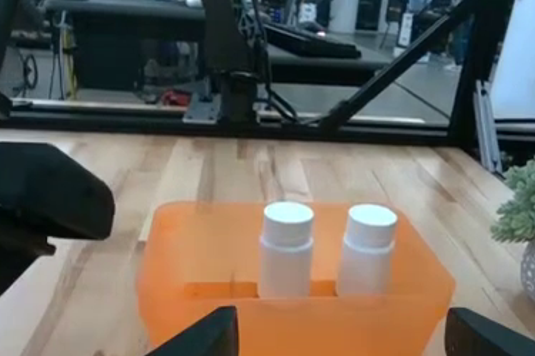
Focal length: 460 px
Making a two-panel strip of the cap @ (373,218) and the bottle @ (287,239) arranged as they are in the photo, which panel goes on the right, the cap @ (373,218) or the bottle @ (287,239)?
the cap
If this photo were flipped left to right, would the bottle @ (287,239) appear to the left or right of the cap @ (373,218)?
right
